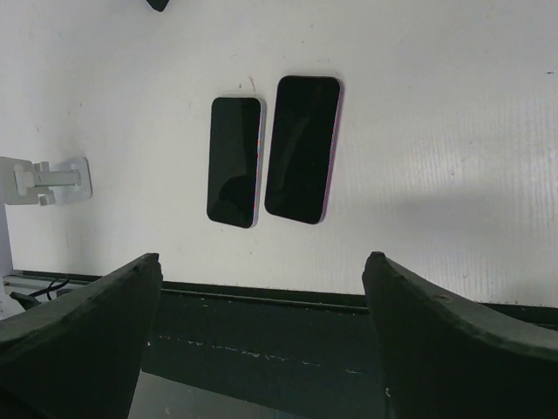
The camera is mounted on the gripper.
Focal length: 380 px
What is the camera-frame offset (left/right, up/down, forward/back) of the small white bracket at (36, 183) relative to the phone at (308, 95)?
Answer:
0.365 meters left; 0.076 meters down; 0.148 meters forward
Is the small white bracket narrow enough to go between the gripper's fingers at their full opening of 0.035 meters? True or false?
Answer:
False
